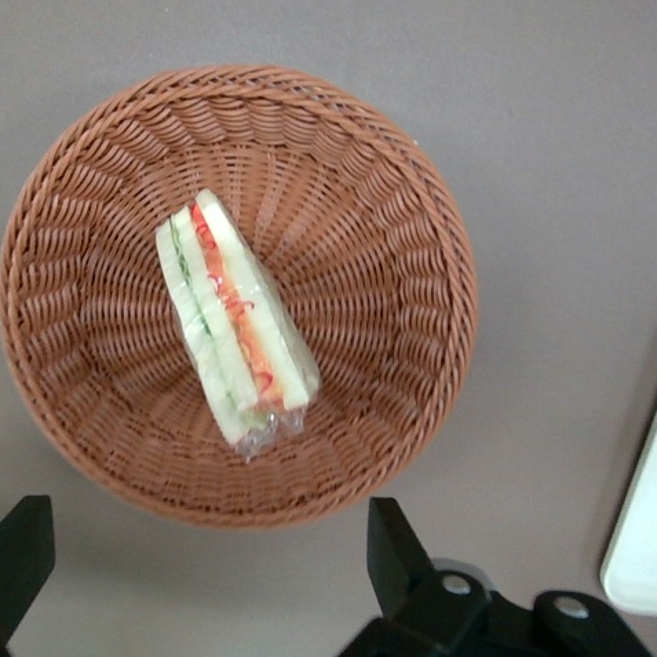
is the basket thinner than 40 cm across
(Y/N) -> Y.
